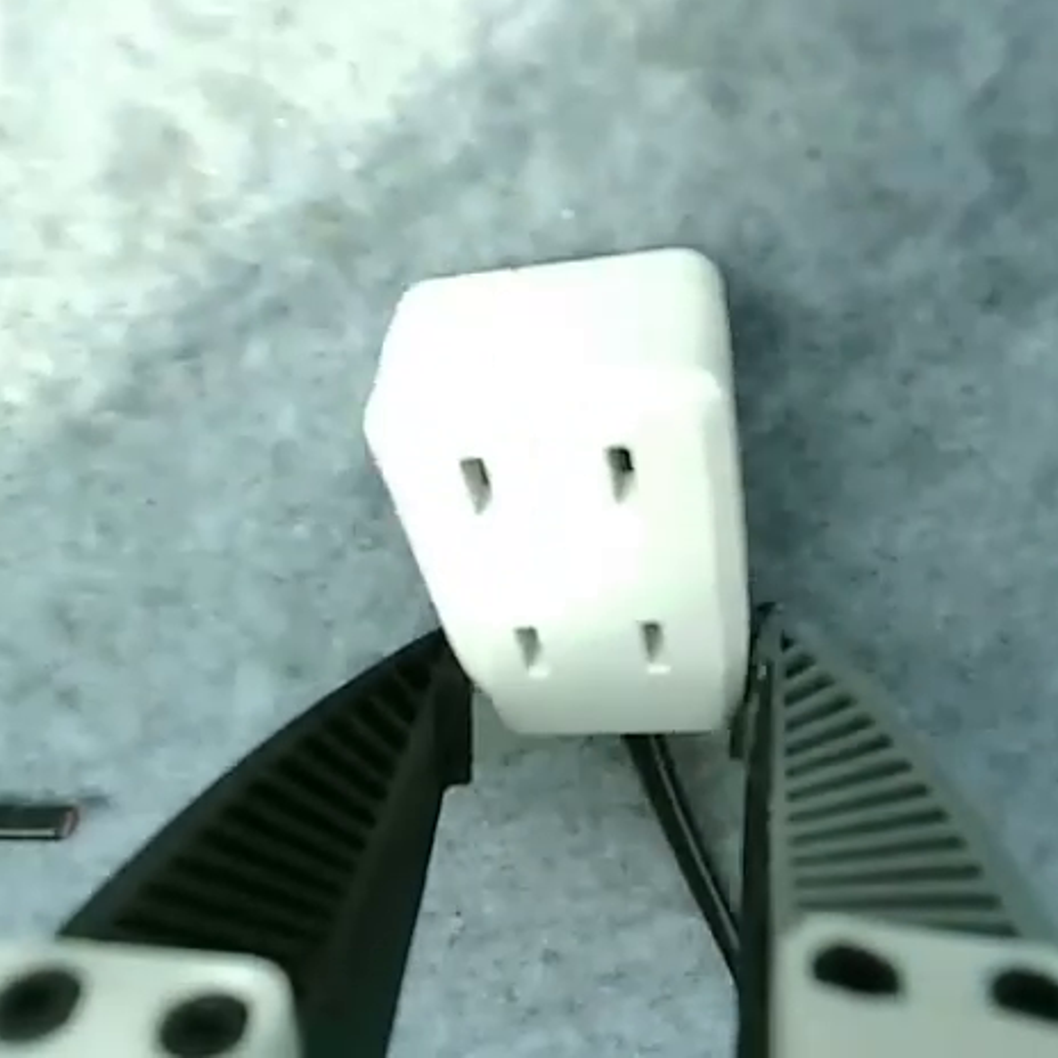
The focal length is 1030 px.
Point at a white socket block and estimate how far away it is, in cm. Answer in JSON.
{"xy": [552, 409], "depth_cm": 8.2}
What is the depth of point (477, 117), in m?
0.087
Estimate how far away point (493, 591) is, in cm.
9.9
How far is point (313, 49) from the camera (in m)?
0.083
